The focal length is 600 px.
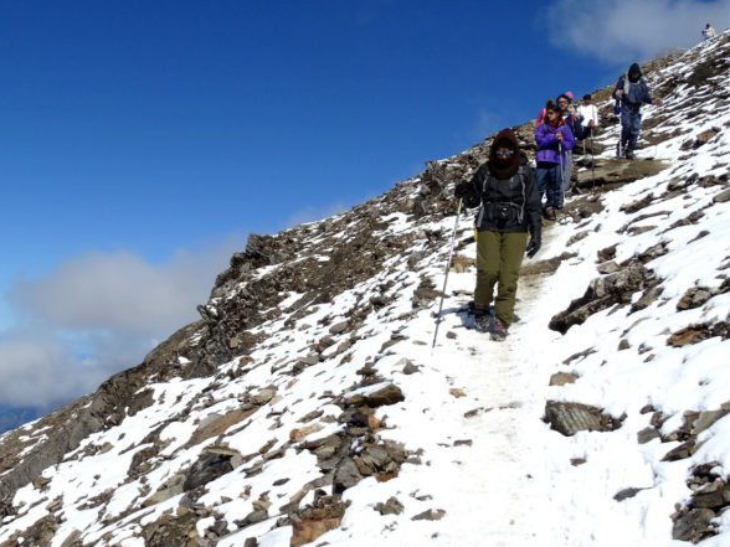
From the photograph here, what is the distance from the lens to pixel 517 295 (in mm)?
15443

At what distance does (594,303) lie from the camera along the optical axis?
12524 millimetres

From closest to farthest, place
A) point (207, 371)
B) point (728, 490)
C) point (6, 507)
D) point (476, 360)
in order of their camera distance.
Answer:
1. point (728, 490)
2. point (476, 360)
3. point (6, 507)
4. point (207, 371)

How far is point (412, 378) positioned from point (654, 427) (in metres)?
4.52

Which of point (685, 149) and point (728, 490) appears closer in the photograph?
point (728, 490)

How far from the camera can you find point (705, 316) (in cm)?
963

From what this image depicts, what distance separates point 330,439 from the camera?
34.7 ft

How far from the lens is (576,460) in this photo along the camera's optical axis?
804 centimetres

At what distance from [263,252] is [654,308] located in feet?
81.1

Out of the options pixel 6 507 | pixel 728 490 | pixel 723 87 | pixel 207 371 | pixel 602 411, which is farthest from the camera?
pixel 723 87

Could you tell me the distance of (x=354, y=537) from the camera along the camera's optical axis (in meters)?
7.59

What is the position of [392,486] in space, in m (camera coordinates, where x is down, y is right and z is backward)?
(2.91, 0.32, -8.51)

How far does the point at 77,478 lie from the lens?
63.8 feet

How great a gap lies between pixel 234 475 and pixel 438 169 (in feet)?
74.2

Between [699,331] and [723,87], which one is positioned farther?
[723,87]

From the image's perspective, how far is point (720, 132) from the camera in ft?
70.7

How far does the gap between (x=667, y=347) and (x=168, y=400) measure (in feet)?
63.0

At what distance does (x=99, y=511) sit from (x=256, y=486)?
6994mm

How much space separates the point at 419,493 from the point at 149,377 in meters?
21.7

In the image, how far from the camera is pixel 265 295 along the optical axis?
88.9ft

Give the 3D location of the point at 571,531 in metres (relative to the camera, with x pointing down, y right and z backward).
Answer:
(2.70, 2.09, -6.88)

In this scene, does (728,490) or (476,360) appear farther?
(476,360)

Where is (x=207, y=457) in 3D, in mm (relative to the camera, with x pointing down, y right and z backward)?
(3998, -3442, -12814)
